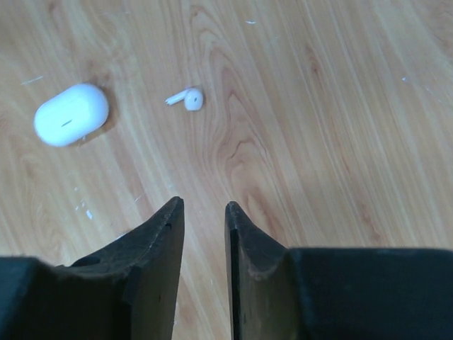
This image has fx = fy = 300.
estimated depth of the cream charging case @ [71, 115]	9.7 inches
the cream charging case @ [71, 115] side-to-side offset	left: 4.4 inches
